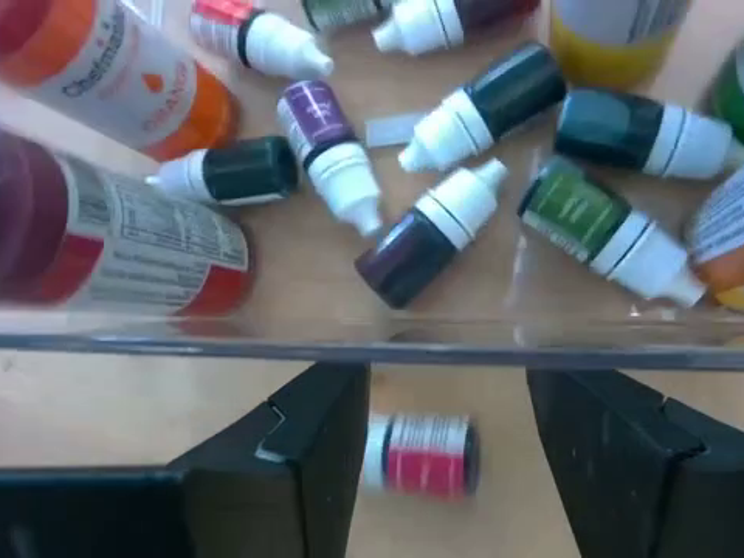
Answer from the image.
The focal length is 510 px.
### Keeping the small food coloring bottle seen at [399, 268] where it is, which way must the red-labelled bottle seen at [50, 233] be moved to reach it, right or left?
right

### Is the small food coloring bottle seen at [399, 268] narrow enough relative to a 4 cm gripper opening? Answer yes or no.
yes

